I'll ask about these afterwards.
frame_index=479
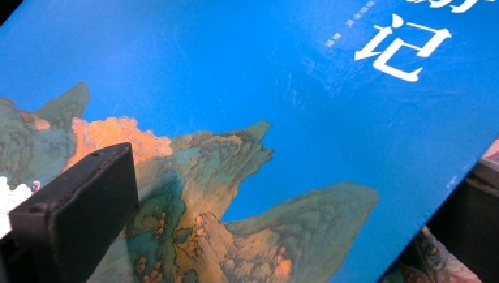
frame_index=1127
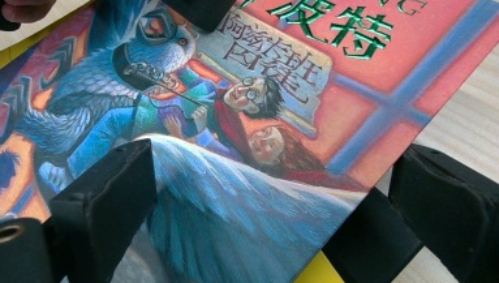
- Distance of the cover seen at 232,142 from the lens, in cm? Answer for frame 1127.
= 8.9
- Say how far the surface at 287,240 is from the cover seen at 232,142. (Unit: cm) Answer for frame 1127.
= 3.3
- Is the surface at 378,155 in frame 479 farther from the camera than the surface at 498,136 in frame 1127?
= No.
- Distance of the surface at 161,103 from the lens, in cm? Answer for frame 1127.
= 12.0
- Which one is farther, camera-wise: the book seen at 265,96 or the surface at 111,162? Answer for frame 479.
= book seen at 265,96
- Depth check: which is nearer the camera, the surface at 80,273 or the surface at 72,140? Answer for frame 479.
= surface at 80,273
